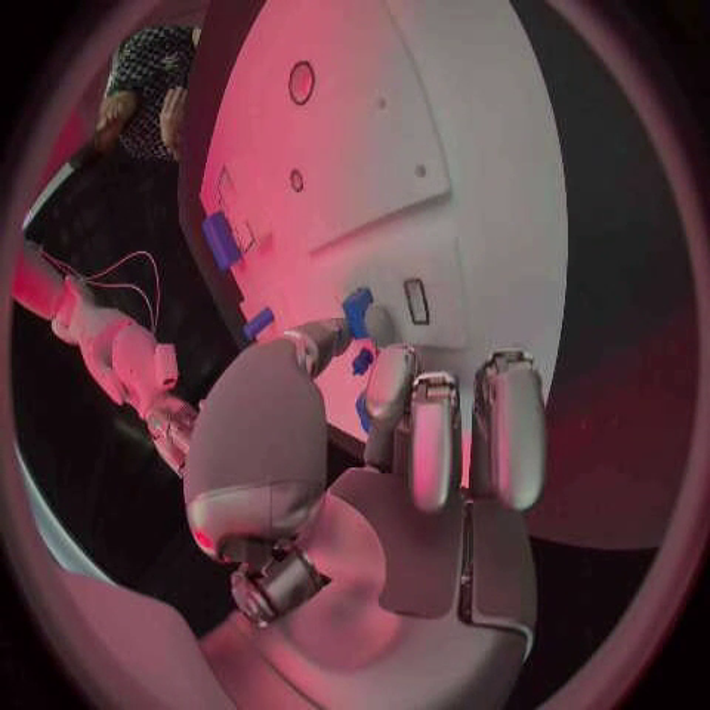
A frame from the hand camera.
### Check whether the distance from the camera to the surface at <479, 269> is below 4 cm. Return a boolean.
false

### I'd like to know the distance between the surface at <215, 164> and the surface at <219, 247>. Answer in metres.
0.085 m

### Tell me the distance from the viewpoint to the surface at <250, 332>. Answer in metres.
0.210 m

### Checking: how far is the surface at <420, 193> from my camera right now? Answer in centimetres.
7.7 cm

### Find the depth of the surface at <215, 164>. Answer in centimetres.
16.0 cm

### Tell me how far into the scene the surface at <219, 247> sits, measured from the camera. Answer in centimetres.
19.7 cm

